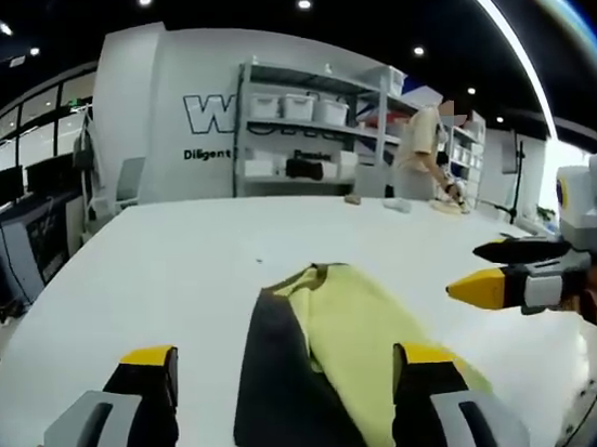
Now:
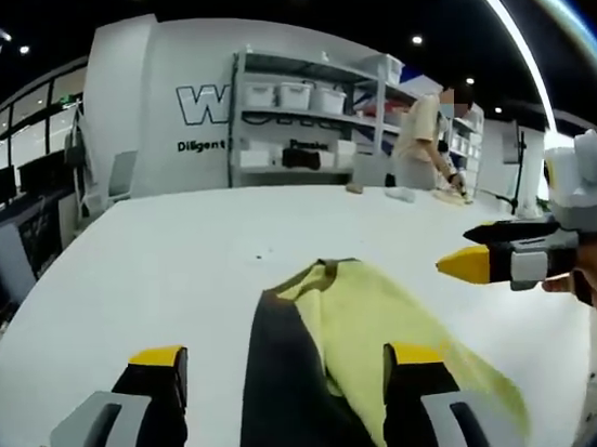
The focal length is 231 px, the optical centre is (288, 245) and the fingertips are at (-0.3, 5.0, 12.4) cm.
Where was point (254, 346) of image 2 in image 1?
[253, 335]
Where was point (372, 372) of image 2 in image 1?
[358, 366]
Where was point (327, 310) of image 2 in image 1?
[315, 306]
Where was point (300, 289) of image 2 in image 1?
[293, 288]
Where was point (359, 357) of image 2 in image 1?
[345, 351]
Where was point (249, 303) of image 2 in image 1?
[249, 300]
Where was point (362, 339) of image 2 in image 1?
[348, 334]
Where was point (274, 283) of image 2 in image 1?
[272, 282]
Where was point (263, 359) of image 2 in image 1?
[259, 351]
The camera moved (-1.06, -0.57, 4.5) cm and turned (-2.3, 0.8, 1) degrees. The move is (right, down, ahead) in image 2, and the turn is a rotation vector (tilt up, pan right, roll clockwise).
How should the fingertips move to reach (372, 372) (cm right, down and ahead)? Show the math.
Match in image 1: (358, 366)
Lens distortion: too large to triangulate
Estimated depth ≈ 16.9 cm
Right of the camera ≈ 7.3 cm
Down from the camera ≈ 11.1 cm
Offset = (right, down, depth) - fingertips = (7.3, 11.1, 16.9) - (-0.3, 5.0, 12.4) = (7.6, 6.1, 4.5) cm
If I closed now, would that point be between the fingertips? no
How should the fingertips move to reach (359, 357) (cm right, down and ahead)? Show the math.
Match in image 1: (345, 351)
Lens distortion: too large to triangulate
Estimated depth ≈ 18.7 cm
Right of the camera ≈ 6.5 cm
Down from the camera ≈ 10.3 cm
Offset = (right, down, depth) - fingertips = (6.5, 10.3, 18.7) - (-0.3, 5.0, 12.4) = (6.8, 5.3, 6.3) cm
If I closed now, would that point be between the fingertips? no
